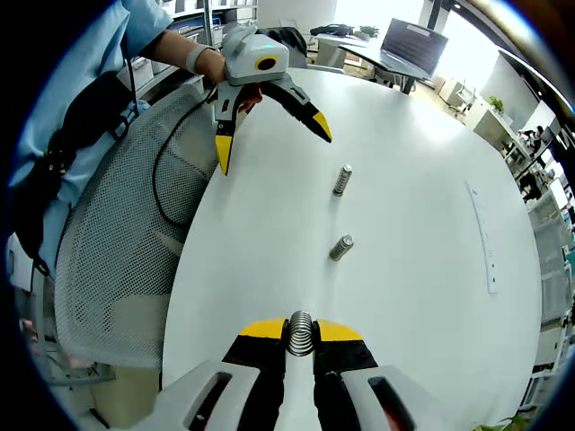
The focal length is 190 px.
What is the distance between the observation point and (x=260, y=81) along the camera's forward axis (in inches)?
7.62

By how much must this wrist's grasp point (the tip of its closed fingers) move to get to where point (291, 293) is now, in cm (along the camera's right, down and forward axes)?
(-1.0, 1.8, 10.1)

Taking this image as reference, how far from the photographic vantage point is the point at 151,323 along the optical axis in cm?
18.0

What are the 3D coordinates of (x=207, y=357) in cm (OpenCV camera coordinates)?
(-11.2, 16.4, 18.3)

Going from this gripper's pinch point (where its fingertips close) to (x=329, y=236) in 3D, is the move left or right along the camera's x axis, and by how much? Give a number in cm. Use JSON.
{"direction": "right", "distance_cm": 4.2}

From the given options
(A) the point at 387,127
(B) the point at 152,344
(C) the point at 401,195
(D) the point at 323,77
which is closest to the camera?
(B) the point at 152,344

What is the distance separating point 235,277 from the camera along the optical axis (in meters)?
0.23

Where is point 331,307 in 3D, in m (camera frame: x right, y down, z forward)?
(0.045, 0.098, 0.221)

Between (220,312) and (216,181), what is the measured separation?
0.659 feet

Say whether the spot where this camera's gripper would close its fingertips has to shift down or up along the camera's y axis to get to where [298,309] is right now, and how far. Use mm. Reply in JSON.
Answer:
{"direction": "down", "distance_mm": 36}

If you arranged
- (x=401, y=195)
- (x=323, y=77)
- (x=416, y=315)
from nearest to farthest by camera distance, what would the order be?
(x=416, y=315) < (x=401, y=195) < (x=323, y=77)

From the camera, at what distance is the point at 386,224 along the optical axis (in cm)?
27.3

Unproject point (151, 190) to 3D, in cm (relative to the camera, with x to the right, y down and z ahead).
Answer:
(-21.7, -5.8, 22.2)

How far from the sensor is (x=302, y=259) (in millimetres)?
245

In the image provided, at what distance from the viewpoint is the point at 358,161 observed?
32.4 cm

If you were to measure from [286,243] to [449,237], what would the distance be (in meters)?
0.30

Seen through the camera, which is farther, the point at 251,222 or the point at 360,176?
the point at 360,176

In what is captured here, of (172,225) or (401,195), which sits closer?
(172,225)

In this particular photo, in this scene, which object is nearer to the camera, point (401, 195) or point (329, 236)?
point (329, 236)

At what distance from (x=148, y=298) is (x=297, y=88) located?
36.8cm

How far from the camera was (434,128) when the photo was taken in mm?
430

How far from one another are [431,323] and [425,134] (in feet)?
1.60

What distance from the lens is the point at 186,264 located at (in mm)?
230

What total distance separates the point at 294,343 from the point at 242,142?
1.139 ft

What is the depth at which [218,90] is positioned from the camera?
184 mm

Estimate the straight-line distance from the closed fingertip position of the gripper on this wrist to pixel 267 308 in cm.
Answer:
10.6

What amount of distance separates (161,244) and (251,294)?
16.1 centimetres
